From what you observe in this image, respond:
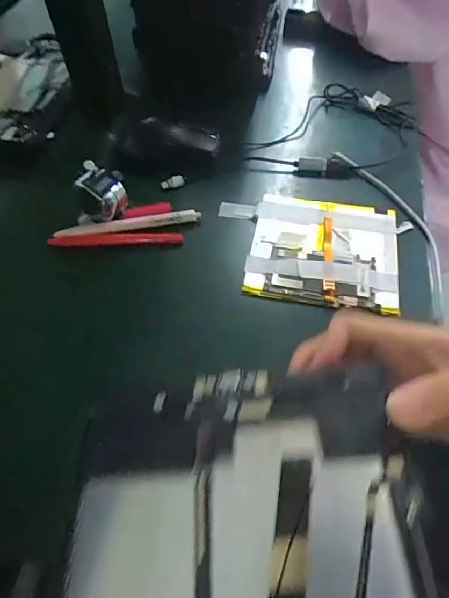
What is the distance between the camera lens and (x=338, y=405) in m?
0.195

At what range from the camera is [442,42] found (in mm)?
604

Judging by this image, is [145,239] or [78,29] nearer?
[145,239]

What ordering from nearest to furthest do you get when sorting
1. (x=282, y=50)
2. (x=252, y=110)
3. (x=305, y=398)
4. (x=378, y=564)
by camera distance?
(x=378, y=564)
(x=305, y=398)
(x=252, y=110)
(x=282, y=50)

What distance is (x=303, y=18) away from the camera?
65.1 centimetres

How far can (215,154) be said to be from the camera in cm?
45.6

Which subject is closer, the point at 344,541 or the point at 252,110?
the point at 344,541

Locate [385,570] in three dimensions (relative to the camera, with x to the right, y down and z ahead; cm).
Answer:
(6.0, 10.0, 15.6)

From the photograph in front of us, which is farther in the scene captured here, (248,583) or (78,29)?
(78,29)

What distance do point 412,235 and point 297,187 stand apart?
0.412 feet

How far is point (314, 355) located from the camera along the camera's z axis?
0.232m

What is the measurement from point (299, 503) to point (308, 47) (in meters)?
0.687

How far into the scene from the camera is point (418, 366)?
0.200m

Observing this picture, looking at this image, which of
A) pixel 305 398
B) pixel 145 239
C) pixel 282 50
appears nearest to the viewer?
pixel 305 398

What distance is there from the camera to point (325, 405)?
7.70 inches

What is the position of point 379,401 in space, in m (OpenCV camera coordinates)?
(0.071, 0.047, 0.191)

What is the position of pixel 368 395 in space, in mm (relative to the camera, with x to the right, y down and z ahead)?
(66, 45, 194)

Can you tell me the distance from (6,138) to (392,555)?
1.704ft

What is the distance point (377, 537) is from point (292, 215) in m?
0.304

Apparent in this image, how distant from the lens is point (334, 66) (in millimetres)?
639

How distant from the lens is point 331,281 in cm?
35.7

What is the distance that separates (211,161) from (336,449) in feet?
1.159

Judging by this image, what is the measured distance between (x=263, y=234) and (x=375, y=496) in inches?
10.55
